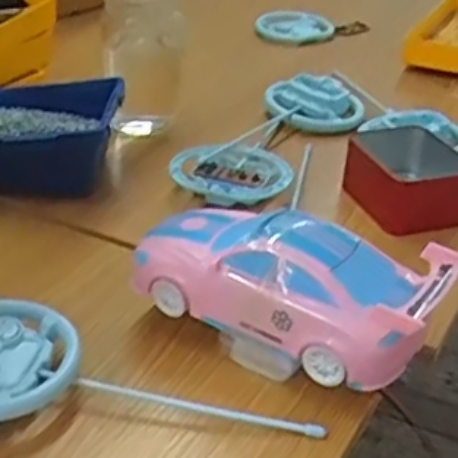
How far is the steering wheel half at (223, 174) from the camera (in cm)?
69.7
